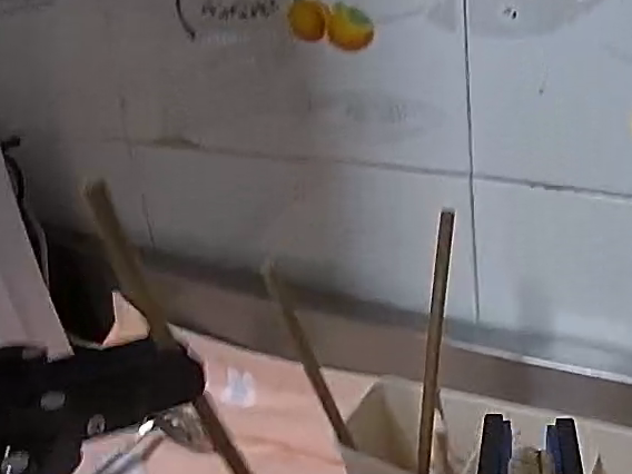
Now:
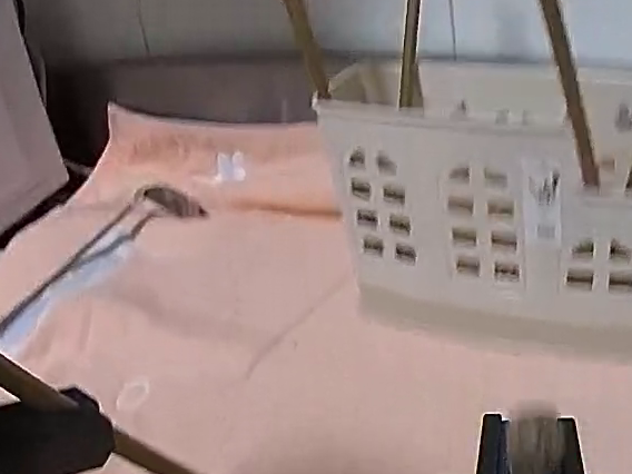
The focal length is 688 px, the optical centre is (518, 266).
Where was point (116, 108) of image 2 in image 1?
[121, 298]
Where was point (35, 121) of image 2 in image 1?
[37, 305]
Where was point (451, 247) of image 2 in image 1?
out of view
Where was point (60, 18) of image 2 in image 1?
[61, 183]
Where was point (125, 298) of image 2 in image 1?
out of view
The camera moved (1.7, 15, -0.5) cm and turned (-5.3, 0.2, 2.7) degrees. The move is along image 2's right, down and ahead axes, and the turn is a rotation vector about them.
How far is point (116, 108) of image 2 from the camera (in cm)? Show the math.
Match in image 1: (121, 298)
Lens distortion: too large to triangulate
Depth ≈ 57.7 cm
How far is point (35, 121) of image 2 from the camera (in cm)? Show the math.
Match in image 1: (37, 305)
Lens distortion: too large to triangulate
Depth ≈ 54.5 cm
